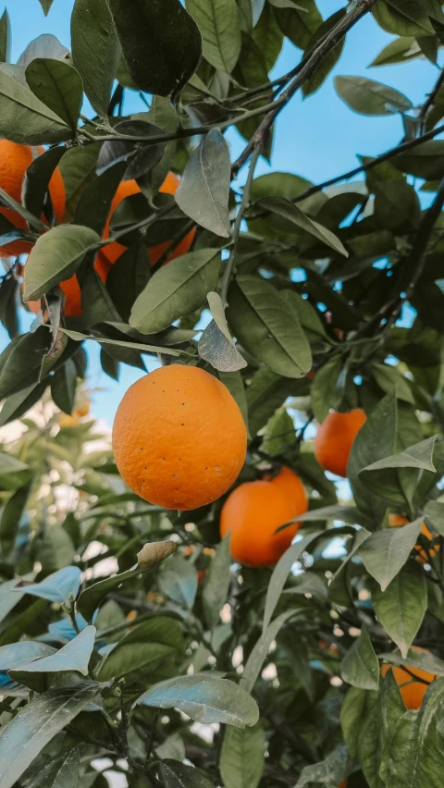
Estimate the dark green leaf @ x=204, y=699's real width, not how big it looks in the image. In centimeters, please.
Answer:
2.5 cm
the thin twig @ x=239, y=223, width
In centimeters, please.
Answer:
0.3 cm
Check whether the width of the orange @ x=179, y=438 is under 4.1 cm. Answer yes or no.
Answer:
no
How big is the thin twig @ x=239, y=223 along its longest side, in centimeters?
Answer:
10.0 cm
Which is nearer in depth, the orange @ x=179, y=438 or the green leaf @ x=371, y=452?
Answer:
the orange
